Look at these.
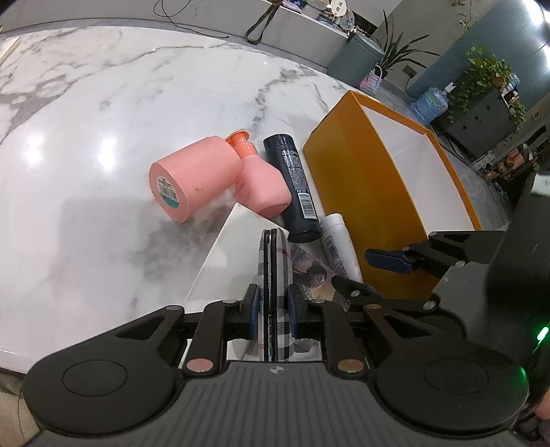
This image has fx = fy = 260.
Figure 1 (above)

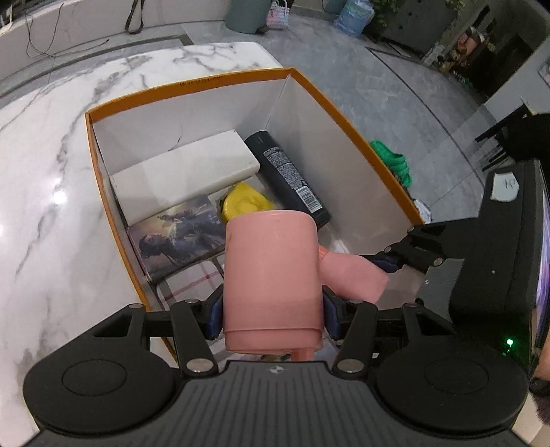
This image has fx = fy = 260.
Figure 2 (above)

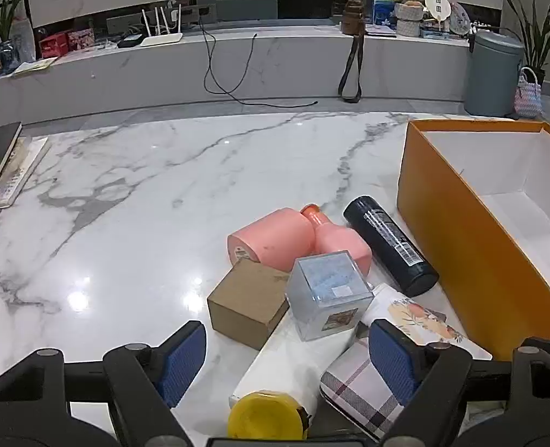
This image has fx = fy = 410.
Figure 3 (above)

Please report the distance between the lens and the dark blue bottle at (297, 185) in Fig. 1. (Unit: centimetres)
About 28 centimeters.

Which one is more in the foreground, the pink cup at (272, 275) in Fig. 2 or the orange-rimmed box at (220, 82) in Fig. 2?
The pink cup.

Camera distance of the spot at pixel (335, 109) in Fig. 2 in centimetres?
About 23 centimeters.

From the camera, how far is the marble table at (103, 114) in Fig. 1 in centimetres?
About 24 centimeters.

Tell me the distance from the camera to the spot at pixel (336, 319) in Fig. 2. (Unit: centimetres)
About 10 centimeters.

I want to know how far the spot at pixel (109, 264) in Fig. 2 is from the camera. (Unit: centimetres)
About 22 centimeters.

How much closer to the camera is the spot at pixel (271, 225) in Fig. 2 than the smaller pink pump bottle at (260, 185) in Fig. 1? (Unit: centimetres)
11 centimeters.

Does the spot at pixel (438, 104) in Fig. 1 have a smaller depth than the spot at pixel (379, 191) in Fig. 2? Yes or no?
No.

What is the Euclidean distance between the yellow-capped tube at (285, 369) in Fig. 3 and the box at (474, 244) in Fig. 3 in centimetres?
About 19 centimeters.

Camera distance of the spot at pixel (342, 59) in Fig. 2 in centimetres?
About 147 centimeters.

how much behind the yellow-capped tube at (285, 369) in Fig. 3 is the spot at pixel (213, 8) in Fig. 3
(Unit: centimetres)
About 155 centimeters.

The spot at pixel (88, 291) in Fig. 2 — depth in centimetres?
About 20 centimeters.

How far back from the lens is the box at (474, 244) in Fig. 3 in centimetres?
About 32 centimeters.

